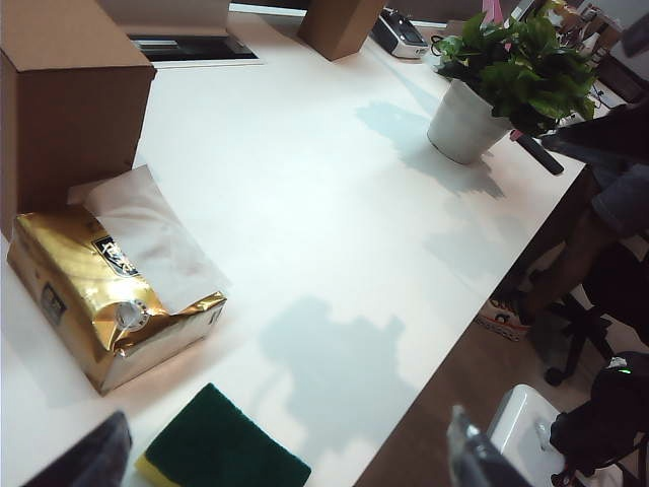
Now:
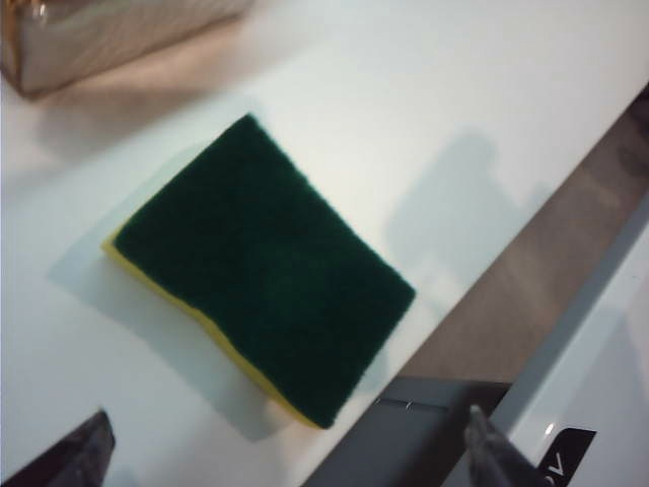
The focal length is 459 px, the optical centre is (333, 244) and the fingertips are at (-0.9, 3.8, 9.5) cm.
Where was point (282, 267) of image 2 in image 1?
[230, 460]
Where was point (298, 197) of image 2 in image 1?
[237, 422]
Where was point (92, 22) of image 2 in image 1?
[139, 354]
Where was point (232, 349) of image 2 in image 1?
out of view
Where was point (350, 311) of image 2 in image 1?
[271, 484]
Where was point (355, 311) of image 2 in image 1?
[274, 484]
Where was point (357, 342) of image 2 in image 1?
out of view
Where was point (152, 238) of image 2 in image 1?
[162, 451]
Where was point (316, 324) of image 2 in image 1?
out of view
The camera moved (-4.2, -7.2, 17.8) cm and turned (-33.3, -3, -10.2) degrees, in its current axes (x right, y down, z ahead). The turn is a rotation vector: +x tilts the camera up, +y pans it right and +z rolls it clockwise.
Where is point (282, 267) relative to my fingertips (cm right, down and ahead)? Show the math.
Same point in image 1: (230, 460)
Lens distortion: small
With the camera's turn undone = (230, 460) rotated by (33.3, 3, 10.2) degrees = (252, 162)
Shift in y = 162 - 267 = -105 px
Pixels from centre = 162 - 244 = -82 px
Depth = (focal length × move down - pixels from centre × move ahead) / shift = (459 × (-7.2) - (-82) × 17.8) / (-105) = (-3304.8 - (-1459.6)) / (-105) = -1845.2 / (-105) = 17.6 cm
Right of the camera = (x - centre x) × depth / focal length = (282 - 333) × 17.6 / 459 = -2.0 cm
Down from the camera = (y - centre y) × depth / focal length = (267 - 244) × 17.6 / 459 = 0.9 cm
From the fingertips = (right, down, depth) - fingertips = (-2.0, 0.9, 17.6) - (-0.9, 3.8, 9.5) = (-1.1, -2.9, 8.1) cm
Would closing now pinch that exact spot? no
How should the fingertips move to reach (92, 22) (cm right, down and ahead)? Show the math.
Same point in image 1: (139, 354)
Lens distortion: small
With the camera's turn undone = (139, 354) rotated by (33.3, 3, 10.2) degrees = (165, 44)
Shift in x = 165 - 92 = 73 px
Pixels from centre = 165 - 333 = -168 px
Depth = (focal length × move right - pixels from centre × move ahead) / shift = (459 × (-4.2) - (-168) × 17.8) / 73 = (-1927.8 - (-2990.4)) / 73 = 1062.6 / 73 = 14.6 cm
Right of the camera = (x - centre x) × depth / focal length = (92 - 333) × 14.6 / 459 = -7.7 cm
Down from the camera = (y - centre y) × depth / focal length = (22 - 244) × 14.6 / 459 = -7.1 cm
From the fingertips = (right, down, depth) - fingertips = (-7.7, -7.1, 14.6) - (-0.9, 3.8, 9.5) = (-6.8, -10.9, 5.1) cm
Would closing now pinch that exact spot? no
